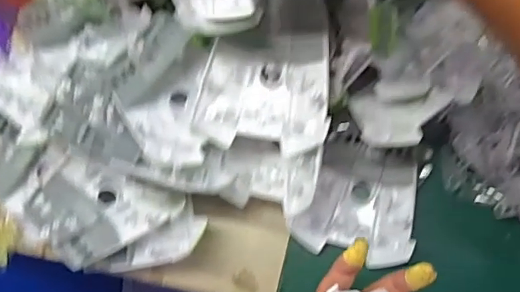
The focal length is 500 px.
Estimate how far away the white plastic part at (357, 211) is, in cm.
41.8
